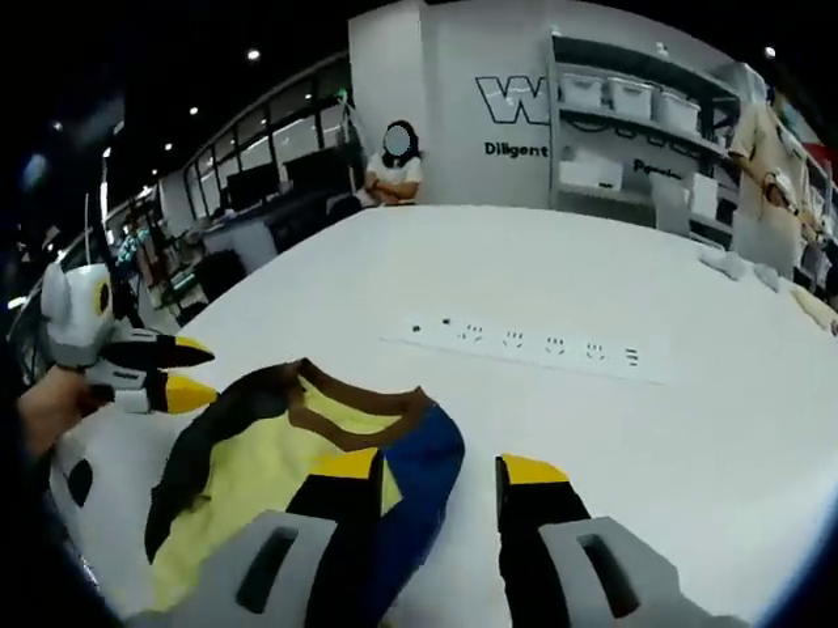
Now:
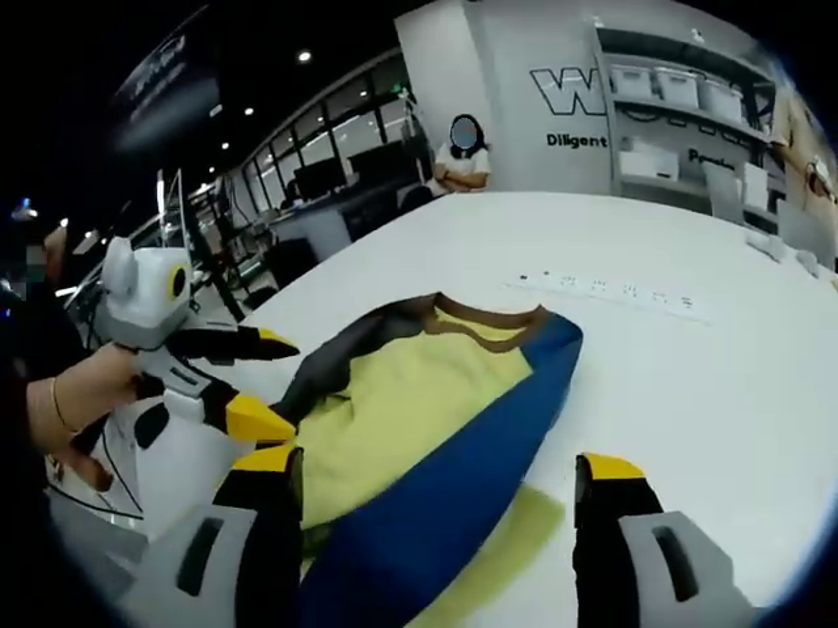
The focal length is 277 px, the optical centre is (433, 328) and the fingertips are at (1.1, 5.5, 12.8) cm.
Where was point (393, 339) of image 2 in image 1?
[257, 419]
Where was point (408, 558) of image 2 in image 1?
out of view
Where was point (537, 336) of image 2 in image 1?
[409, 438]
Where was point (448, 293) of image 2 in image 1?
[318, 360]
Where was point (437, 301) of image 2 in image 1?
[304, 370]
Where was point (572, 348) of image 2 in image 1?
[450, 465]
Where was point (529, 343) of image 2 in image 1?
[398, 446]
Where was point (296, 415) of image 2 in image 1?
[166, 517]
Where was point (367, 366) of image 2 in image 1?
[230, 454]
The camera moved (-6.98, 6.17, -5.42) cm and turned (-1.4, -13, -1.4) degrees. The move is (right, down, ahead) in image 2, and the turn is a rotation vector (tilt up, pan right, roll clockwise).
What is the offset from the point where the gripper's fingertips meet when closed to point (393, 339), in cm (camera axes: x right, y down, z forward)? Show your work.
Same point in image 1: (257, 419)
Lens distortion: too large to triangulate
Estimated depth ≈ 29.2 cm
Right of the camera = (x − centre x) × depth / focal length = (393 − 433) × 29.2 / 277 = -4.2 cm
Down from the camera = (y − centre y) × depth / focal length = (339 − 328) × 29.2 / 277 = 1.2 cm
Offset = (right, down, depth) − fingertips = (-4.2, 1.2, 29.2) − (1.1, 5.5, 12.8) = (-5.3, -4.3, 16.4) cm
Between the fingers? no
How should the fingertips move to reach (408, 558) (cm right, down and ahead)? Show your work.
Same point in image 1: out of view, so can't triangulate
Estimated depth ≈ 10.1 cm
Right of the camera ≈ -1.2 cm
Down from the camera ≈ 11.3 cm
Offset = (right, down, depth) − fingertips = (-1.2, 11.3, 10.1) − (1.1, 5.5, 12.8) = (-2.3, 5.8, -2.7) cm
Between the fingers? no
